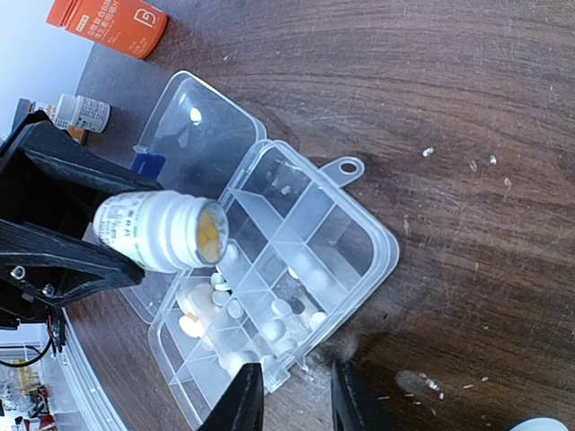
Question: Sideways, where's the orange bottle @ (128, 26) compared to the fingertips?
A) right 14 cm
B) left 14 cm
Answer: B)

Question: How far above or below the gripper's pointing line does the orange bottle @ (128, 26) sit in the in-hand camera?
A) up 15 cm
B) down 15 cm
Answer: A)

Question: how much further forward from fingertips to the small white bottle @ (81, 111)
A) 81 cm
B) 41 cm
C) 21 cm
D) 159 cm
Answer: C)

